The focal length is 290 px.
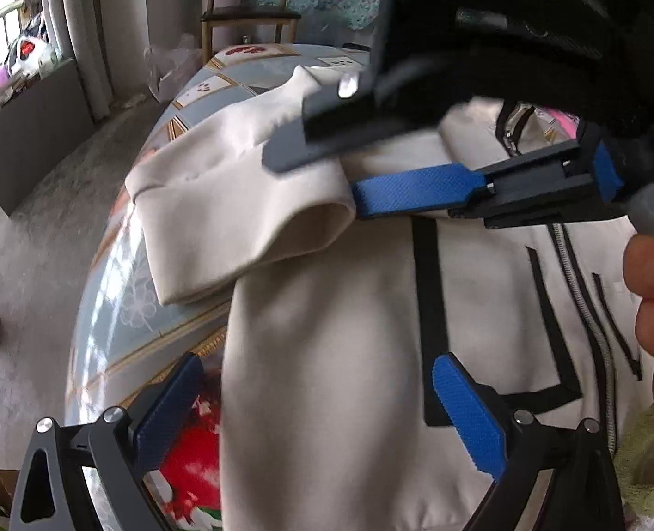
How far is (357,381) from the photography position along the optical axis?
0.361ft

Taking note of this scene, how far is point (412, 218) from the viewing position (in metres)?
0.170

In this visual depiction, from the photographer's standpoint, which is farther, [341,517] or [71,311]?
[71,311]

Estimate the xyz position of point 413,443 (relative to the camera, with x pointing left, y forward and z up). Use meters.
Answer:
(-0.038, 0.100, -0.076)

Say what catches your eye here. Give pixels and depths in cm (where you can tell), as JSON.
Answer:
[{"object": "green towel", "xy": [652, 489]}, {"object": "glossy patterned table", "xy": [129, 291], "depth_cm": 12.1}, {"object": "chair", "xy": [249, 18]}, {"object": "dark cabinet", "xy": [28, 152]}, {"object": "cream zip jacket", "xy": [328, 429], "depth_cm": 9.5}, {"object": "wide cuff", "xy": [241, 231], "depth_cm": 11.9}]

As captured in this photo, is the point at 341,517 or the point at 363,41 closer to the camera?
the point at 341,517

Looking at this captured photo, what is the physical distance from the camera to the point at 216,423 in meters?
0.098

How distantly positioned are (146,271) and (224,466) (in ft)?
0.338

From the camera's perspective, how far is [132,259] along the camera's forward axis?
0.131 meters

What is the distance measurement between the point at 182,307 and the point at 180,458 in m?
0.070

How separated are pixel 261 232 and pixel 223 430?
8.1 centimetres

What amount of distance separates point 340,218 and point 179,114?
218mm

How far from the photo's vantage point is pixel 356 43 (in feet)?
4.361

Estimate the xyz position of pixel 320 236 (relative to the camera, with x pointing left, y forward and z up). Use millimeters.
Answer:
(3, 128, 13)

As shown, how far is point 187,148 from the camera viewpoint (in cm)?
14.7

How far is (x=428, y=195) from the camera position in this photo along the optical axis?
0.353 ft

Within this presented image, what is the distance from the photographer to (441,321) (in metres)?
0.138

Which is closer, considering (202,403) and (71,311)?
(202,403)
